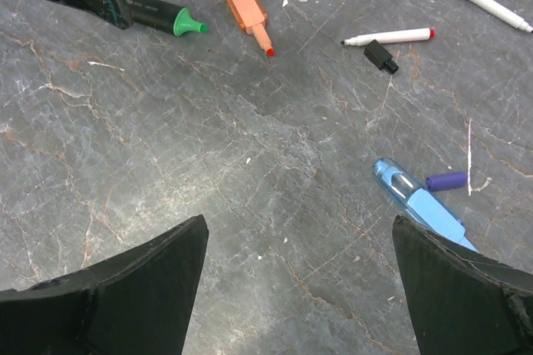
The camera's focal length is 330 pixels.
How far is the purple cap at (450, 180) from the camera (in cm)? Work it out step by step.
True size ~ 3.5 cm
Edge pixels: (426, 184), (467, 178)
Size in pixels = sqrt((467 - 426)**2 + (184 - 178)**2) = 41 px
Depth = focal length * true size / size in pixels = 330 * 3.5 / 41 = 28.2 cm
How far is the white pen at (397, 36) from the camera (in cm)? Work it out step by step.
True size ~ 8.6 cm
Edge pixels: (341, 43), (434, 33)
Size in pixels = sqrt((434 - 341)**2 + (43 - 33)**2) = 94 px
Depth = focal length * true size / size in pixels = 330 * 8.6 / 94 = 30.2 cm
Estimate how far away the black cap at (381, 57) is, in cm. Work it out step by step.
True size ~ 3.4 cm
Edge pixels: (368, 44), (395, 71)
Size in pixels = sqrt((395 - 368)**2 + (71 - 44)**2) = 38 px
Depth = focal length * true size / size in pixels = 330 * 3.4 / 38 = 29.5 cm
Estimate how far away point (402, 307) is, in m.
0.254
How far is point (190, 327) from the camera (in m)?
0.247
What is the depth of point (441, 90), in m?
0.296
